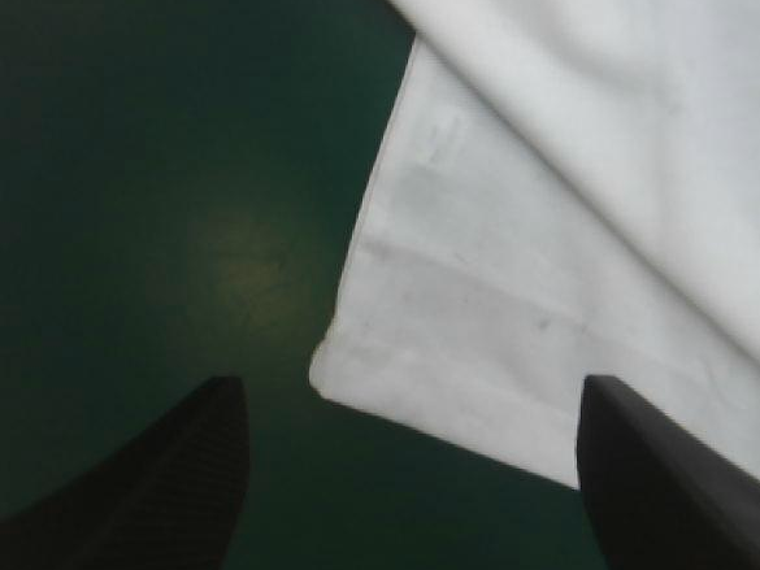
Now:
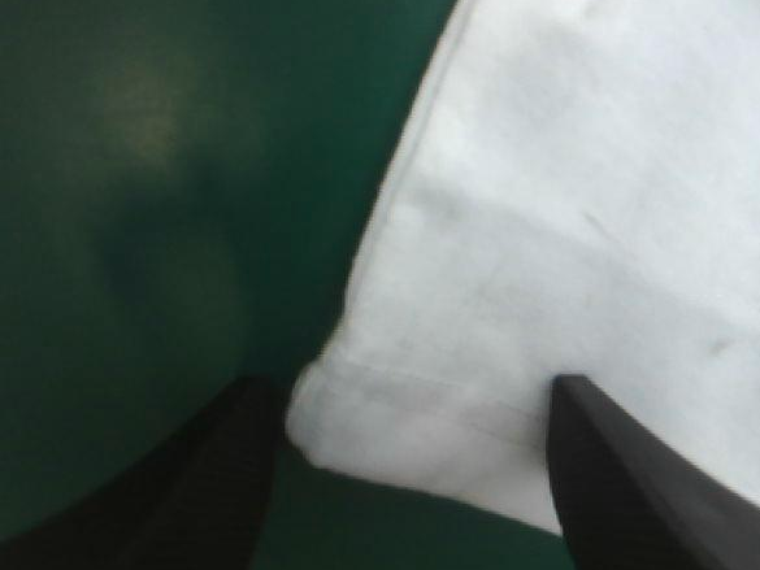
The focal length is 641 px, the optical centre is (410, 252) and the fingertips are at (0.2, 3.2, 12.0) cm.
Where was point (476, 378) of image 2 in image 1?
[409, 345]
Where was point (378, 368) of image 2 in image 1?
[354, 338]
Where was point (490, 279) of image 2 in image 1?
[410, 289]
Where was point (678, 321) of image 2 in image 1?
[515, 310]
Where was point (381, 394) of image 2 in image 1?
[356, 354]
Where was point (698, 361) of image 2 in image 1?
[533, 334]
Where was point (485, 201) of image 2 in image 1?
[401, 248]
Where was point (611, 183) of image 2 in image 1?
[463, 237]
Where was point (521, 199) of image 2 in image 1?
[420, 246]
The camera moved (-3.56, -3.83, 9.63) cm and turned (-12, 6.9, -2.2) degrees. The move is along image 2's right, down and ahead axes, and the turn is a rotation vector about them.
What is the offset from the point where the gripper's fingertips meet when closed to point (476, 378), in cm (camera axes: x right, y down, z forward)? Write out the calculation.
Same point in image 1: (409, 345)
Lens distortion: small
Corrected for the turn = (409, 345) rotated by (12, -6.9, 2.2) degrees = (330, 209)
Disparity in y = 209 - 378 = -169 px
Pixels from centre = 209 - 252 = -43 px
Depth = (focal length * move down - pixels from centre * move ahead) / disparity = (641 * (-3.83) - (-43) * 9.63) / (-169) = (-2455.03 - (-414.09)) / (-169) = -2040.94 / (-169) = 12.1 cm
Right of the camera = (x - centre x) * depth / focal length = (476 - 410) * 12.1 / 641 = 1.2 cm
Down from the camera = (y - centre y) * depth / focal length = (378 - 252) * 12.1 / 641 = 2.4 cm
Offset = (right, down, depth) - fingertips = (1.2, 2.4, 12.1) - (0.2, 3.2, 12.0) = (1.0, -0.8, 0.1) cm
If I closed now, would that point be between the fingertips? yes
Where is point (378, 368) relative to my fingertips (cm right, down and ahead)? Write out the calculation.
Same point in image 1: (354, 338)
Lens distortion: small
Corrected for the turn = (354, 338) rotated by (12, -6.9, 2.2) degrees = (275, 200)
Disparity in y = 200 - 368 = -168 px
Pixels from centre = 200 - 252 = -52 px
Depth = (focal length * move down - pixels from centre * move ahead) / disparity = (641 * (-3.83) - (-52) * 9.63) / (-168) = (-2455.03 - (-500.76)) / (-168) = -1954.27 / (-168) = 11.6 cm
Right of the camera = (x - centre x) * depth / focal length = (378 - 410) * 11.6 / 641 = -0.6 cm
Down from the camera = (y - centre y) * depth / focal length = (368 - 252) * 11.6 / 641 = 2.1 cm
Offset = (right, down, depth) - fingertips = (-0.6, 2.1, 11.6) - (0.2, 3.2, 12.0) = (-0.8, -1.1, -0.4) cm
If I closed now, would that point be between the fingertips? maybe
